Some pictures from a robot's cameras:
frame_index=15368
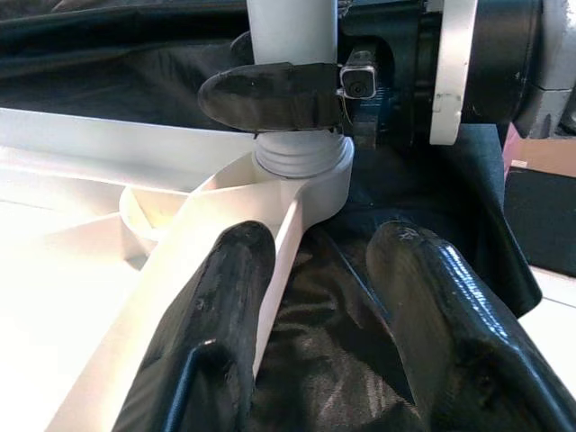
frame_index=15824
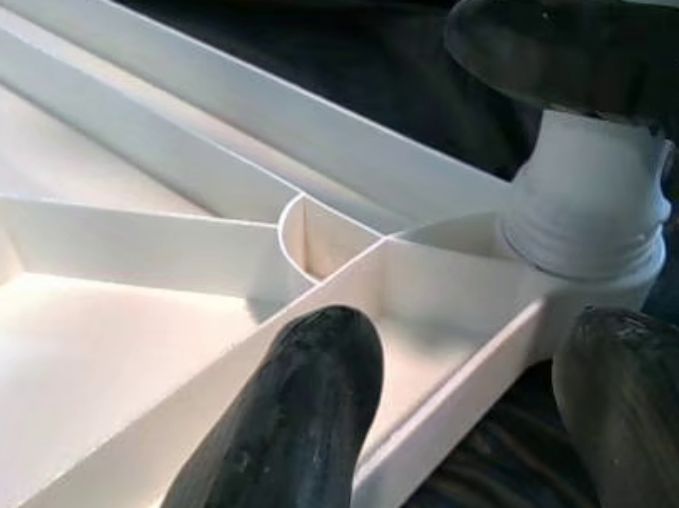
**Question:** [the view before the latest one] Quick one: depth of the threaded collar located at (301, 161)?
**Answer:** I'd say 0.181 metres.

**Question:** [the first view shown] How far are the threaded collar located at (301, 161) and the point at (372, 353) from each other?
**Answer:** Approximately 0.093 metres.

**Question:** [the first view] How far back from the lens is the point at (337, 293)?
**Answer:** Approximately 0.165 metres.

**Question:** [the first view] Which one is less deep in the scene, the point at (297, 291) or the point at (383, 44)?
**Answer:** The point at (383, 44) sits closer.

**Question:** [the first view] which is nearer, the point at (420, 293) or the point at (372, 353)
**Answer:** The point at (420, 293) sits closer.

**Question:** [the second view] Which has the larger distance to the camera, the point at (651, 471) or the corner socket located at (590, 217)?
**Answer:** Probably the corner socket located at (590, 217).

